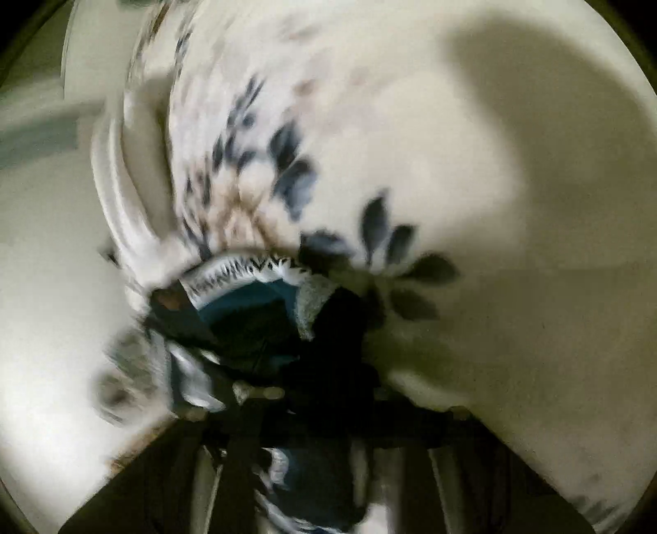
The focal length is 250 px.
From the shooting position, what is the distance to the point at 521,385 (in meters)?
0.062

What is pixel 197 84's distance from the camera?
0.155 meters

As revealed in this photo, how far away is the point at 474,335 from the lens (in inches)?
2.85

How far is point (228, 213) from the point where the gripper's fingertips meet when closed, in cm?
10.4

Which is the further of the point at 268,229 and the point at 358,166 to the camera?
the point at 268,229

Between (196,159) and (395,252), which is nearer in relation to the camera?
(395,252)

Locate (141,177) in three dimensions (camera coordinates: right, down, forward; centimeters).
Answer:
(-21.0, -11.5, 21.3)

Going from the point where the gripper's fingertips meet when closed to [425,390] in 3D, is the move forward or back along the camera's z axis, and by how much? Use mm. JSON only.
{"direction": "back", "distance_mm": 40}

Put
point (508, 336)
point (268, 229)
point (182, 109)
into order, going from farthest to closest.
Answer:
point (182, 109) > point (268, 229) > point (508, 336)

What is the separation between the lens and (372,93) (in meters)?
0.071

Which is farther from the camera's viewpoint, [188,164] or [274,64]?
[188,164]

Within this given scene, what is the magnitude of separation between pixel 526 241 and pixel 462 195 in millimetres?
23

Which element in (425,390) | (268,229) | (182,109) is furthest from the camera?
(182,109)

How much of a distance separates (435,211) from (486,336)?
4.4 cm

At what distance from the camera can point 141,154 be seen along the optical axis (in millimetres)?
210

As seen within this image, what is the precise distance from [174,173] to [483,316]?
28.3 centimetres

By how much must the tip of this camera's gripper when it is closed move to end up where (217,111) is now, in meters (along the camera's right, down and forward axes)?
(-0.079, -0.156, 0.010)

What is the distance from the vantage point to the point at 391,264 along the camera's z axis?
88 mm

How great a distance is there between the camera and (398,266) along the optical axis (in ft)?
0.282

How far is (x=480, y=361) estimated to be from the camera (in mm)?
72

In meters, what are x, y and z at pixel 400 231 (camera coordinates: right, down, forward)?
(0.025, -0.016, 0.081)

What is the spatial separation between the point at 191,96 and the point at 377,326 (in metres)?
0.249

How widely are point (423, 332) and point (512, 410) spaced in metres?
0.049

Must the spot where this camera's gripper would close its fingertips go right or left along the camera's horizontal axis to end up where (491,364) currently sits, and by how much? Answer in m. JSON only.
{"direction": "right", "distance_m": 0.056}

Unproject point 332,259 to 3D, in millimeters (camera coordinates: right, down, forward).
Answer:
(3, -8, 105)

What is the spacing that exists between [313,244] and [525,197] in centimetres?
8.5

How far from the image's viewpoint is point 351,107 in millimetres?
78
